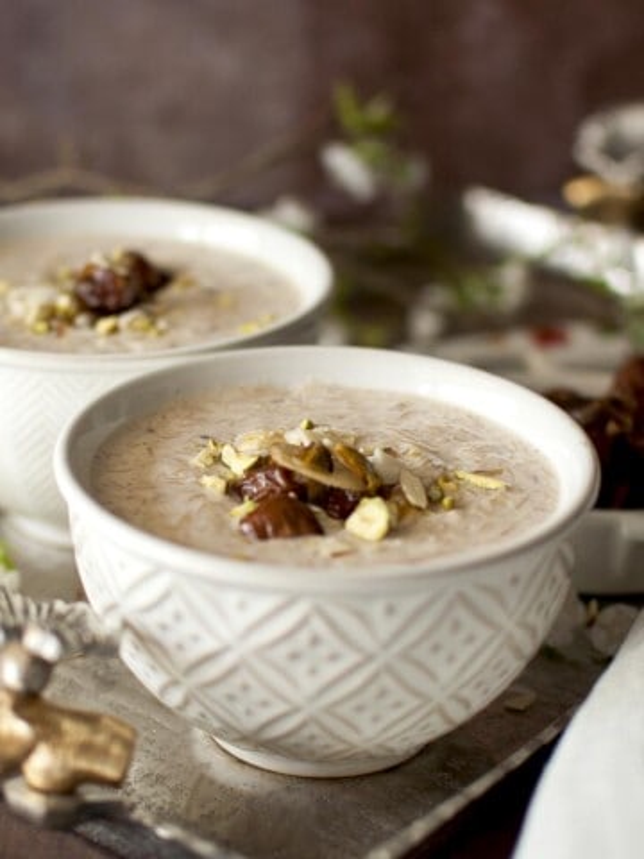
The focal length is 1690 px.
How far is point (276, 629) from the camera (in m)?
0.35
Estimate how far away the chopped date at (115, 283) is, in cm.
51.2
